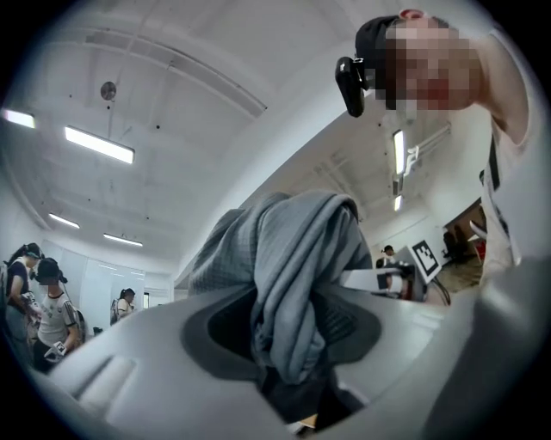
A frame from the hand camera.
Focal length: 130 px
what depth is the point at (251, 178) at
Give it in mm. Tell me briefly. The z-distance from the camera to the point at (251, 178) is 1132 millimetres.
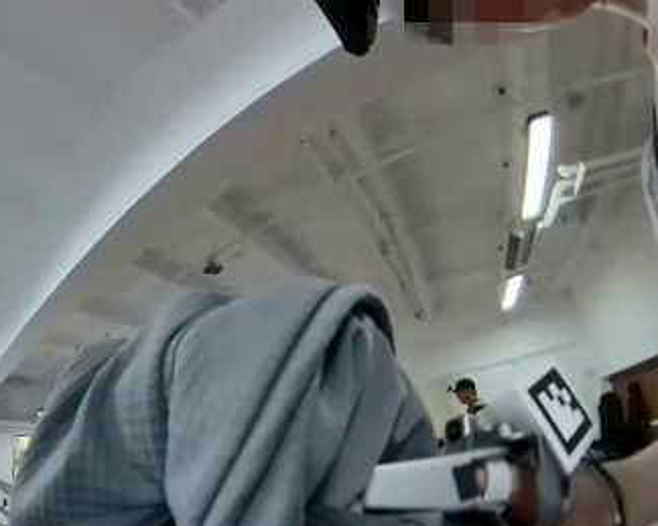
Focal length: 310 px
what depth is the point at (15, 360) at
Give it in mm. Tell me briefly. The z-distance from the camera to the point at (15, 360) is 1671 millimetres.
